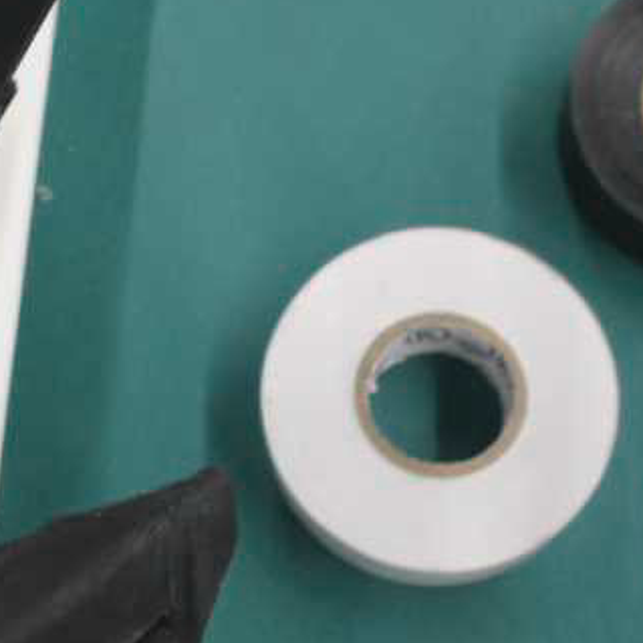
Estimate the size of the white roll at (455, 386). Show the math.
Physical size: about 7.6 cm
Edges: (312, 530), (563, 279)
Apparent size = sqrt((563 - 312)^2 + (530 - 279)^2) = 355 px
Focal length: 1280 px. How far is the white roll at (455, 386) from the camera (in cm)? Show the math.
Distance from the camera = focal length * physical size / apparent size = 1280 * 7.6 / 355 = 27.4 cm
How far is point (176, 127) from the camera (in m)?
0.298
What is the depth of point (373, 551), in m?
0.258
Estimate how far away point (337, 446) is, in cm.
26.3
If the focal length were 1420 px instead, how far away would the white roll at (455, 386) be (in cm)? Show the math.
Distance from the camera = focal length * physical size / apparent size = 1420 * 7.6 / 355 = 30.4 cm
